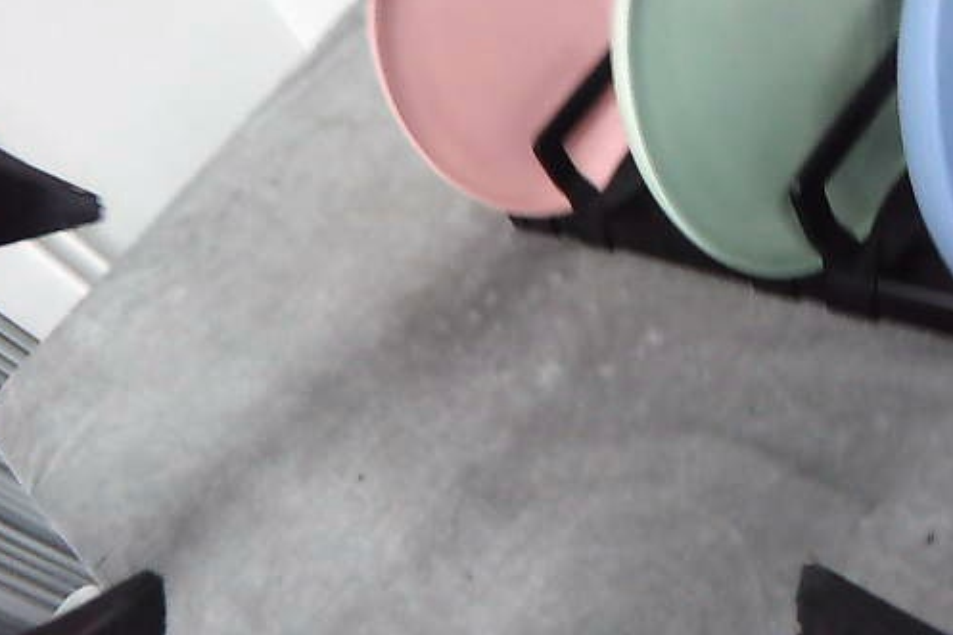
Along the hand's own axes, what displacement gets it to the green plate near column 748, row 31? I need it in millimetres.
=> right 113 mm, up 80 mm, forward 293 mm
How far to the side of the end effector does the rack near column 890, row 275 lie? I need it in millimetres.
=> right 180 mm
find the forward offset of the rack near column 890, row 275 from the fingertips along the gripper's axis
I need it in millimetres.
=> roughly 272 mm
